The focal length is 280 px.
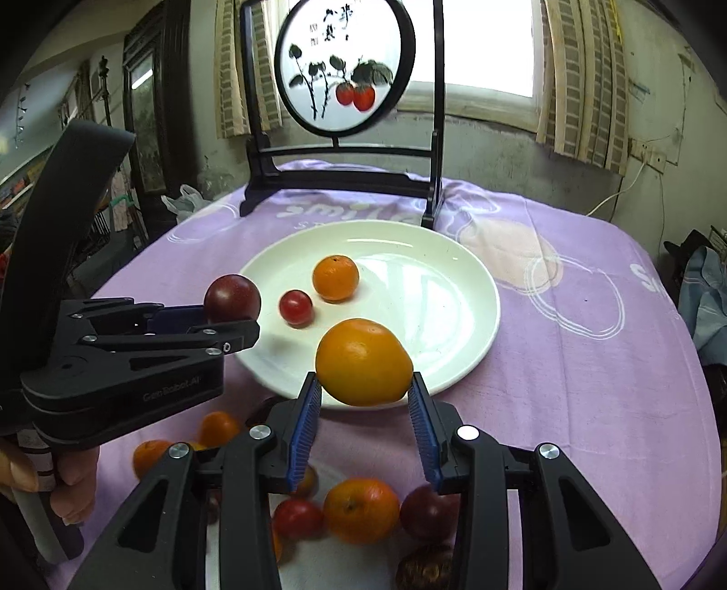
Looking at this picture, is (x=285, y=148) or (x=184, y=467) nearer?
(x=184, y=467)

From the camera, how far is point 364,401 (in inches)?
4.17

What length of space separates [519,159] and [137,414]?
3.638ft

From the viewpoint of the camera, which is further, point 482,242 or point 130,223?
point 130,223

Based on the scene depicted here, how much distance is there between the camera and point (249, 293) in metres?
0.163

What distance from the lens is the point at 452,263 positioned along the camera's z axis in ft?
0.960

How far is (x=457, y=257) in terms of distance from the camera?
29.0cm

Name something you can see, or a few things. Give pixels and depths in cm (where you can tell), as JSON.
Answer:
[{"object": "plum", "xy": [231, 297], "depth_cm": 15.4}, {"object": "round painted screen", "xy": [345, 68]}, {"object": "cherry tomato", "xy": [296, 307], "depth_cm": 23.8}, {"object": "purple tablecloth", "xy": [567, 363], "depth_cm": 20.6}]

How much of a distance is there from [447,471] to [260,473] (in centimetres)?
5.0

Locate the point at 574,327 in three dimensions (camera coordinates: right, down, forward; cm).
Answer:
(21.7, 1.9, 23.2)

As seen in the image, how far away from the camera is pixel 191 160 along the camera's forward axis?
3.900 ft

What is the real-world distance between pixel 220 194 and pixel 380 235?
1.268 metres

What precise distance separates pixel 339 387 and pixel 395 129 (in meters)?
1.058

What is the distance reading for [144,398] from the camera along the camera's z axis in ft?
0.210

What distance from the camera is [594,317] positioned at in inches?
9.32

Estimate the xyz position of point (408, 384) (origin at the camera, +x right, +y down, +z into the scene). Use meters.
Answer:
(0.018, 0.031, 0.110)

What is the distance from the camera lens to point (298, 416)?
85 mm

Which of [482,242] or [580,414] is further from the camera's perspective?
[482,242]
